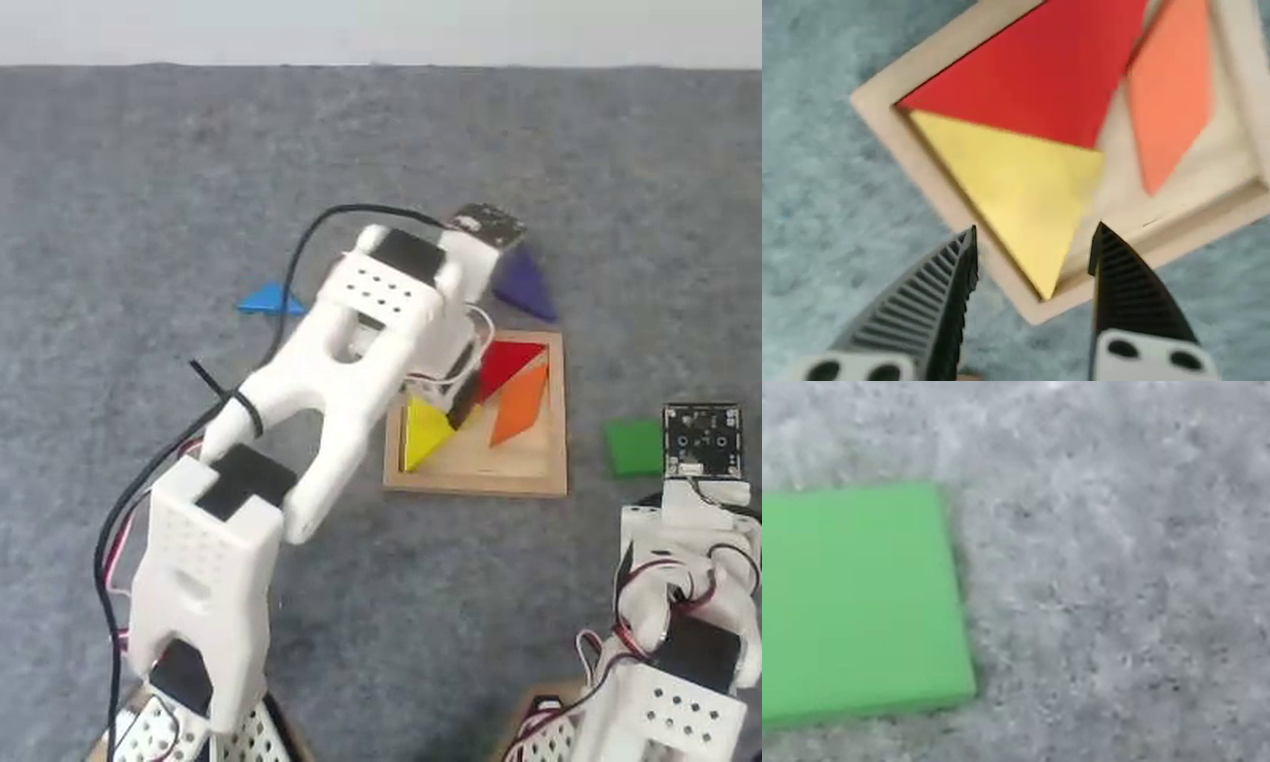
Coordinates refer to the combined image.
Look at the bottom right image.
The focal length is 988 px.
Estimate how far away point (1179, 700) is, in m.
0.169
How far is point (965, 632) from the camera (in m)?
0.156
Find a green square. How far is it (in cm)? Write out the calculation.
Location: (843, 606)
Edge pixels: (833, 492), (858, 714)
Apparent size = sqrt((858 - 833)^2 + (714 - 492)^2) = 223 px
Real size: about 3.6 cm
Depth = focal length * real size / apparent size = 988 * 3.6 / 223 = 15.9 cm
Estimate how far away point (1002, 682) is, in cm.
16.3
